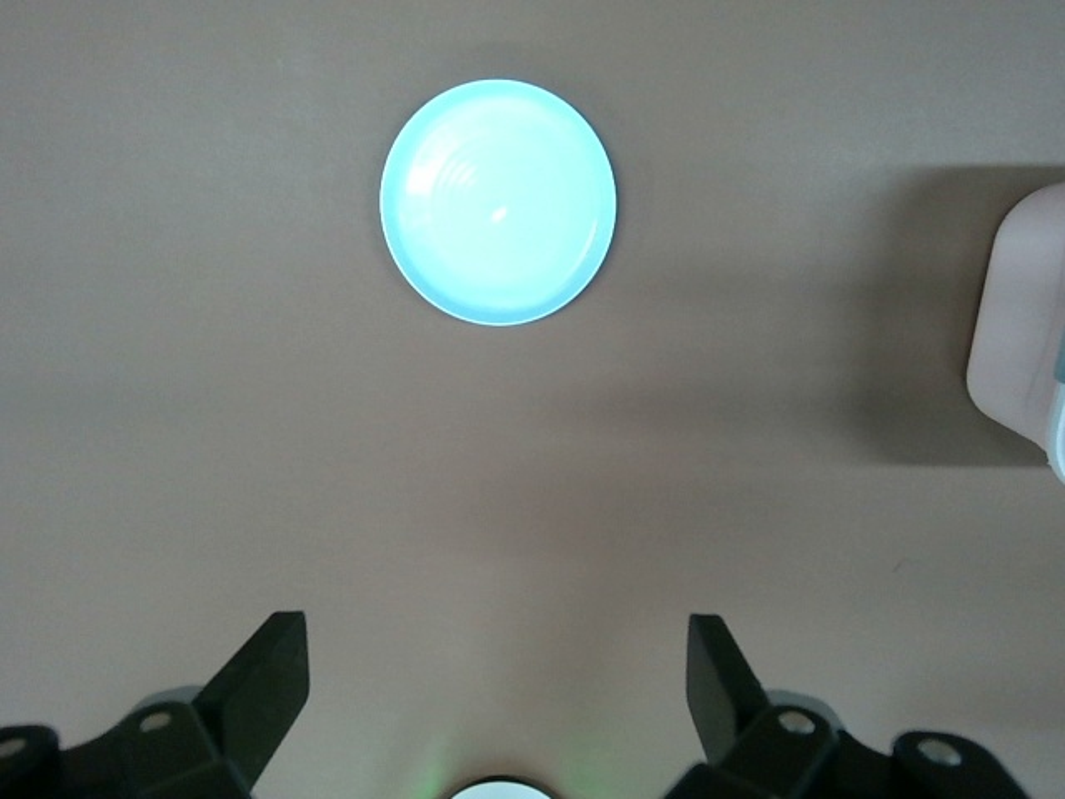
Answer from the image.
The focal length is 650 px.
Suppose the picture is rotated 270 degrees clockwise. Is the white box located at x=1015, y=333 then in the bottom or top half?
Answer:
top
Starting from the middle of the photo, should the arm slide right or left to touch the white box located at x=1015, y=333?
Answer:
right
